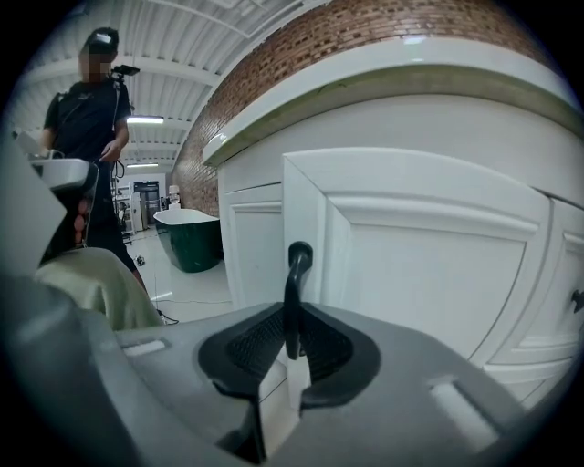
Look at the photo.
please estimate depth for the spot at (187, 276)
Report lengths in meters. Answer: 1.110
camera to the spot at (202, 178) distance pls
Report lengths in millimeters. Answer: 1713
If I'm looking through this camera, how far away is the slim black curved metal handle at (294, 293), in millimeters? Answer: 102
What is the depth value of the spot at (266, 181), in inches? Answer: 9.4
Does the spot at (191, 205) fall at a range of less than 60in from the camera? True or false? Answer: False
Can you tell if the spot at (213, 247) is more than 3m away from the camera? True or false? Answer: False
